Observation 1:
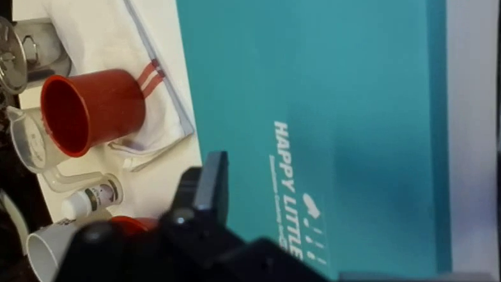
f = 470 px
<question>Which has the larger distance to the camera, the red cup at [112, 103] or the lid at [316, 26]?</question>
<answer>red cup</answer>
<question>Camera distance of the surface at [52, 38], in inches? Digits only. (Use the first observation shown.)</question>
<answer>23.9</answer>
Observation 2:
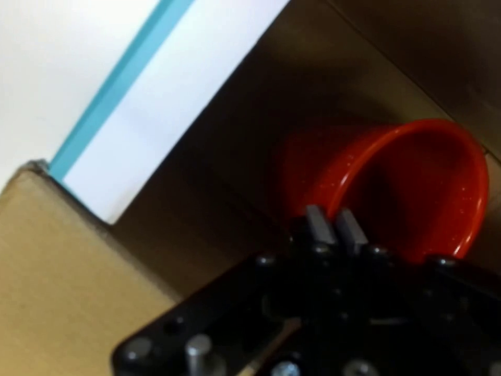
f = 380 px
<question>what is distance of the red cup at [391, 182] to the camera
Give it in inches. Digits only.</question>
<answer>9.2</answer>
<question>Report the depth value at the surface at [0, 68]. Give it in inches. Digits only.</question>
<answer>11.9</answer>
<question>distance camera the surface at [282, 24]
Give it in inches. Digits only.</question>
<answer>10.7</answer>
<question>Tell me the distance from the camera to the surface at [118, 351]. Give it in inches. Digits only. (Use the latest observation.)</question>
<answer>3.3</answer>
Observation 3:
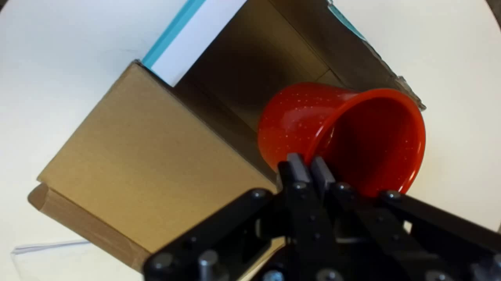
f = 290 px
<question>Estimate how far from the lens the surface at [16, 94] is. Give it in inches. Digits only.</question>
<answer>15.2</answer>
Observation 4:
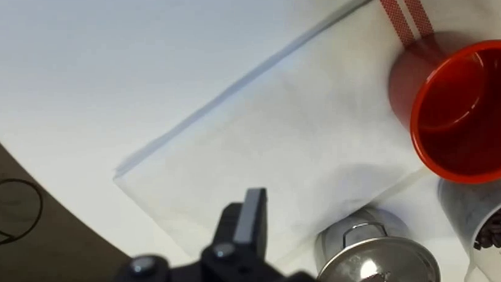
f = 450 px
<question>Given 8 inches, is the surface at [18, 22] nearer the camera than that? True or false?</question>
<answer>false</answer>
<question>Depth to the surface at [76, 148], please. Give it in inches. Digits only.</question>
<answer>14.8</answer>
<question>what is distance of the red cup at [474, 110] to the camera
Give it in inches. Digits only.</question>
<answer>13.1</answer>
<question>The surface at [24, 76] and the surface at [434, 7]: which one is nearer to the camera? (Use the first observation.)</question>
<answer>surface at [434, 7]</answer>
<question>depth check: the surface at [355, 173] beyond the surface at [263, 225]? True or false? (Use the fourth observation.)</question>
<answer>true</answer>
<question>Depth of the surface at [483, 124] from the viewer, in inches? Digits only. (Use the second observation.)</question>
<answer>9.4</answer>
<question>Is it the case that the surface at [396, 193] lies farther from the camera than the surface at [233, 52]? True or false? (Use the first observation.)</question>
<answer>false</answer>
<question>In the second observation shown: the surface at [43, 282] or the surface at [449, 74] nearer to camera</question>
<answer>surface at [43, 282]</answer>
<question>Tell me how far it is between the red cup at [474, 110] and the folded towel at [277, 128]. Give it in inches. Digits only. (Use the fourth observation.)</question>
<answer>6.1</answer>
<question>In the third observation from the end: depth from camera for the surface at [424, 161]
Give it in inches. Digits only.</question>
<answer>8.2</answer>
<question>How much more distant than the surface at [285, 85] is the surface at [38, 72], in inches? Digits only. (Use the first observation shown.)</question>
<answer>16.1</answer>
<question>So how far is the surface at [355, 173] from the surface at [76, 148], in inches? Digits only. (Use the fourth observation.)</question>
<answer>8.9</answer>
